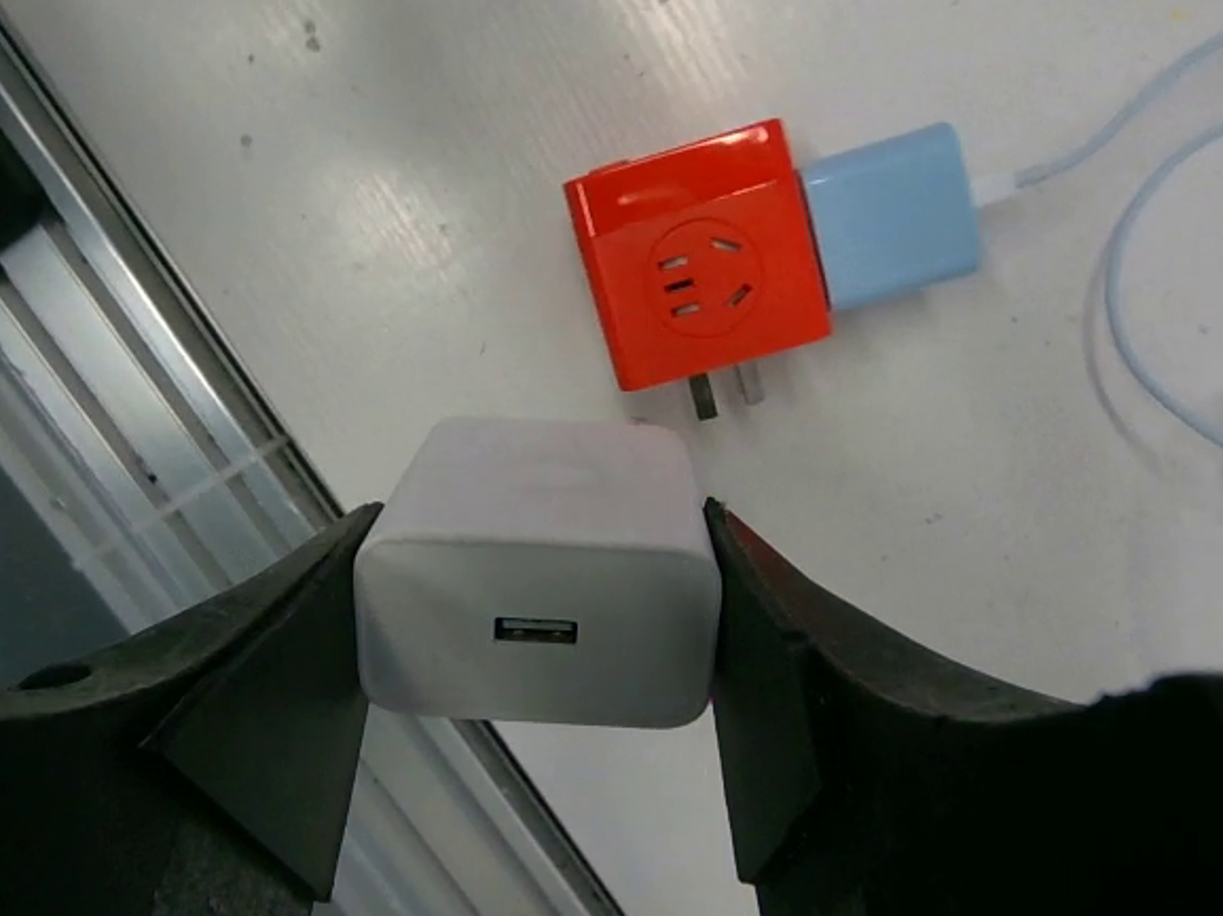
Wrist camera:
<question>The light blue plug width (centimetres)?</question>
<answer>4.2</answer>
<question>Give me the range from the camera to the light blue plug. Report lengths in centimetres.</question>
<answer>21.9</answer>
